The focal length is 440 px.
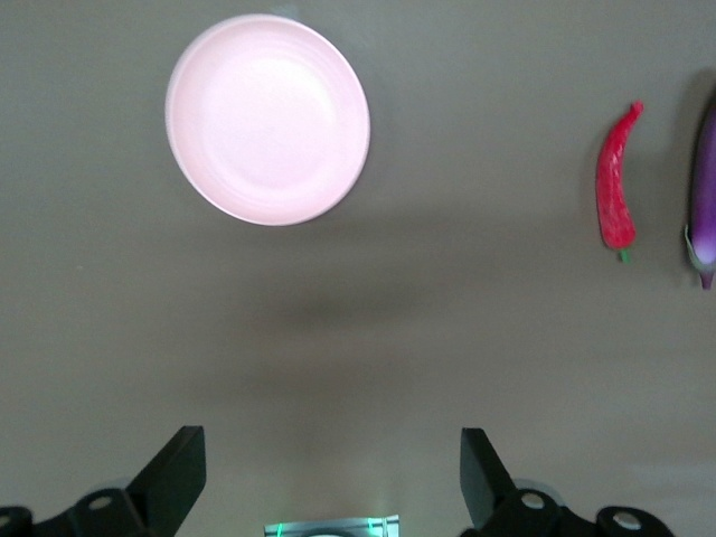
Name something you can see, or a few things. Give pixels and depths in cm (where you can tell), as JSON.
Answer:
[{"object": "chili", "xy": [615, 184], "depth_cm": 47.2}, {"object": "eggplant", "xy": [703, 185]}, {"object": "pink plate", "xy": [267, 118], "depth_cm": 44.5}]

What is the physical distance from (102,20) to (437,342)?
0.495 m

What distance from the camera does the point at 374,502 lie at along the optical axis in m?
0.620

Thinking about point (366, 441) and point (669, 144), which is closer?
point (669, 144)

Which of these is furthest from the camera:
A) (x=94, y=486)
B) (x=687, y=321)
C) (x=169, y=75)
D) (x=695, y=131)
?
(x=94, y=486)

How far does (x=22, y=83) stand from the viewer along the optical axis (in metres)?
0.428

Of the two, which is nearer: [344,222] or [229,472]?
[344,222]

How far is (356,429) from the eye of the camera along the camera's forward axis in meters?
0.578

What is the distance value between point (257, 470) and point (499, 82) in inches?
22.42

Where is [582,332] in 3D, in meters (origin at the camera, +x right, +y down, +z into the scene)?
(0.282, 0.076, 0.550)

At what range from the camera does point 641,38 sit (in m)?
0.443

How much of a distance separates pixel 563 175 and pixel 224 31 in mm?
385

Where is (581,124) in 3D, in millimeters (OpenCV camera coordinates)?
(239, -162, 468)

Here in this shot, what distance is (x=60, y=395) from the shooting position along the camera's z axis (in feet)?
1.779

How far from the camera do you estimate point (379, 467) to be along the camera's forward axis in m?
0.600

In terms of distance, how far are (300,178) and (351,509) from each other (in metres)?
0.472

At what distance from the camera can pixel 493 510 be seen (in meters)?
0.112

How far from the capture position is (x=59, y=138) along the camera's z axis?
17.56 inches
